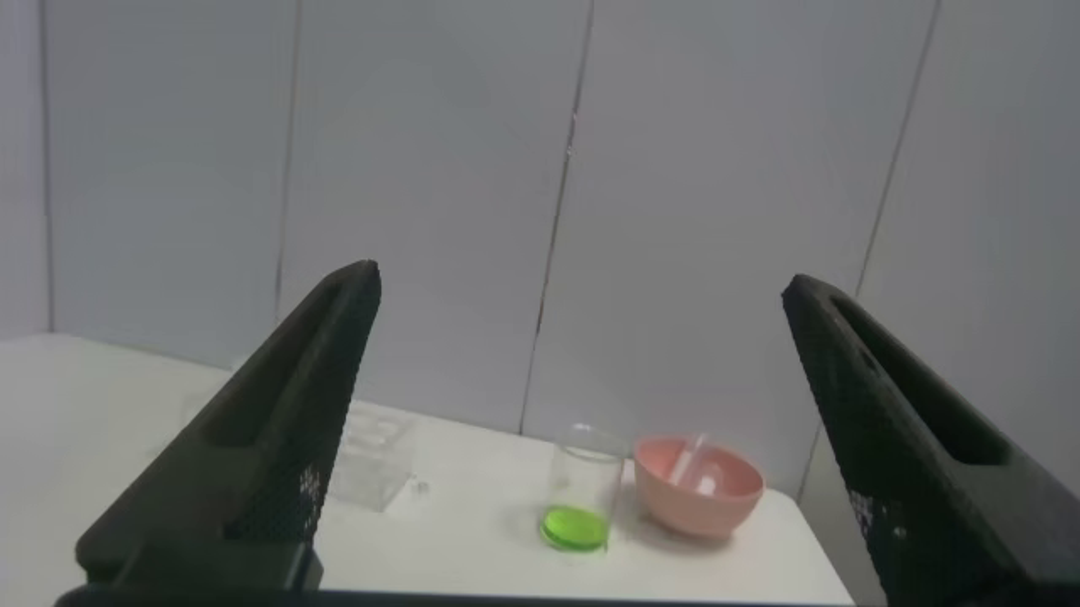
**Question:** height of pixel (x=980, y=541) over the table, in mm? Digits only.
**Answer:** 313

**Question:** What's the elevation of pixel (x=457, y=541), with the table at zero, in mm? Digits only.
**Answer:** 0

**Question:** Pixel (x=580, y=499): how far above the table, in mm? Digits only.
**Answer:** 41

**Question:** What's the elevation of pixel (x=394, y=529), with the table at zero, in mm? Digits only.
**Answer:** 0

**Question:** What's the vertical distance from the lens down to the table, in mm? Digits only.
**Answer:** 347

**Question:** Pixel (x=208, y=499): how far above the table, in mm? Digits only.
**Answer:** 304

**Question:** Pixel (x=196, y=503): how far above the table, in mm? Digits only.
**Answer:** 304

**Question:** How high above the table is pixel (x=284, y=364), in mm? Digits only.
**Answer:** 314

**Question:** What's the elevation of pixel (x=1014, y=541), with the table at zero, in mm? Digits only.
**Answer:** 314

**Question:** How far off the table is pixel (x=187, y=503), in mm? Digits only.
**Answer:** 304

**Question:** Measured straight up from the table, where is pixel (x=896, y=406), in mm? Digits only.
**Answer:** 322

